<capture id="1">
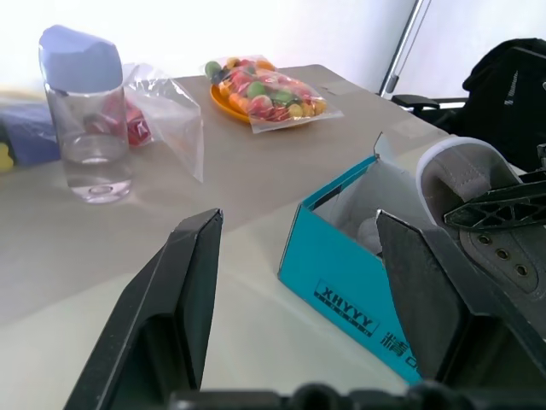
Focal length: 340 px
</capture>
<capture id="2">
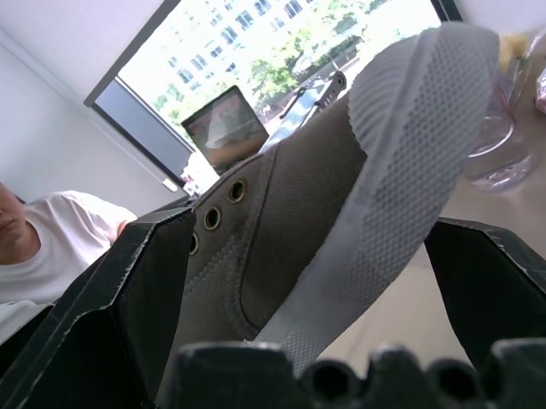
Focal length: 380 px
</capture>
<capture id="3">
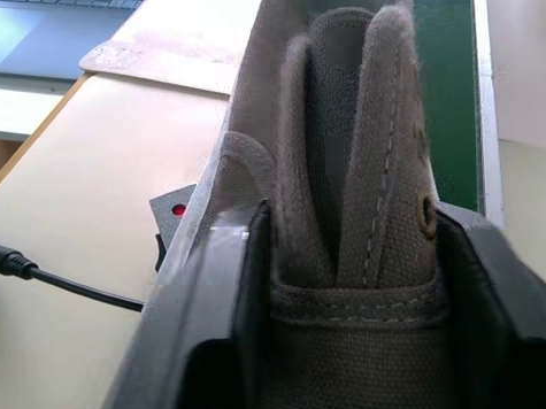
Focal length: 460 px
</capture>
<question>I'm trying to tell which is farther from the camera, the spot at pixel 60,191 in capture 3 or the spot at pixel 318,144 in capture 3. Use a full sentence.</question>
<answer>As for the spot at pixel 60,191 in capture 3 and the spot at pixel 318,144 in capture 3, the farther away is the spot at pixel 60,191 in capture 3.</answer>
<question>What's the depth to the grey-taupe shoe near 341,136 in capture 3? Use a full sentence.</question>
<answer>Looking through the camera, the grey-taupe shoe near 341,136 in capture 3 is about 8.2 centimeters away.</answer>
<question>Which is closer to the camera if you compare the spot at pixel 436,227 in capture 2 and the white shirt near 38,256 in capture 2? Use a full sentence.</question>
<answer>The nearer to the camera, of the spot at pixel 436,227 in capture 2 and the white shirt near 38,256 in capture 2, is the spot at pixel 436,227 in capture 2.</answer>
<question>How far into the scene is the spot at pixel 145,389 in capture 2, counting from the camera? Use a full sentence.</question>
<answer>The camera sees the spot at pixel 145,389 in capture 2 at a depth of 6.6 centimeters.</answer>
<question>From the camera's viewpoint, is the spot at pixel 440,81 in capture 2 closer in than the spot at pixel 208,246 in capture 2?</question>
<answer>Yes.</answer>
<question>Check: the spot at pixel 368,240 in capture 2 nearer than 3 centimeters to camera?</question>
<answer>No.</answer>
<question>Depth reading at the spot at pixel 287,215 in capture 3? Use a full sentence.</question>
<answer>Looking through the camera, the spot at pixel 287,215 in capture 3 is about 8.1 centimeters away.</answer>
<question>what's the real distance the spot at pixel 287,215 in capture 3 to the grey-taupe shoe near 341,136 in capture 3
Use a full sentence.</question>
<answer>The spot at pixel 287,215 in capture 3 and the grey-taupe shoe near 341,136 in capture 3 are 1.8 centimeters apart.</answer>
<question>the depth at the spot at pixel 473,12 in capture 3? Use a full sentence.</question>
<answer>The camera sees the spot at pixel 473,12 in capture 3 at a depth of 17.2 centimeters.</answer>
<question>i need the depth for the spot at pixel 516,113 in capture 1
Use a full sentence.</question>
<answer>In camera coordinates, the spot at pixel 516,113 in capture 1 has a depth of 93.4 centimeters.</answer>
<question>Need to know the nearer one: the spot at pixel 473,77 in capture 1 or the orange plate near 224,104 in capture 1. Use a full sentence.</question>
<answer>When the spot at pixel 473,77 in capture 1 and the orange plate near 224,104 in capture 1 are compared by distance to the camera, the closer is the orange plate near 224,104 in capture 1.</answer>
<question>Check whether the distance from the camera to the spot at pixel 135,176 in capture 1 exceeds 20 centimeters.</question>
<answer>Yes.</answer>
